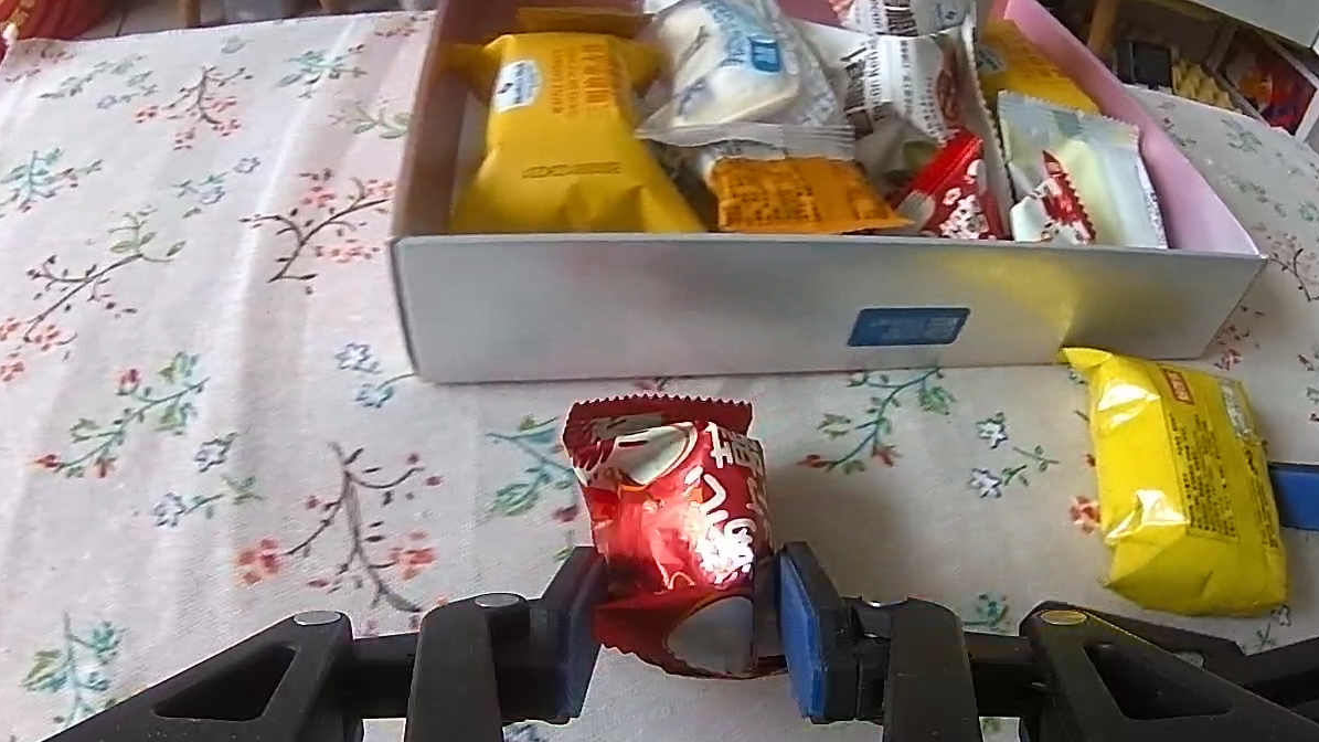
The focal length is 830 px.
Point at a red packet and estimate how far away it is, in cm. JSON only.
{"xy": [669, 472], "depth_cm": 14.4}
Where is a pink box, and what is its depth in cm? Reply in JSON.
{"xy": [490, 307], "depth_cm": 18.2}
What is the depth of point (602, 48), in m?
0.231
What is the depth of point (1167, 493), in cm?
17.5
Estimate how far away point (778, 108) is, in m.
0.203
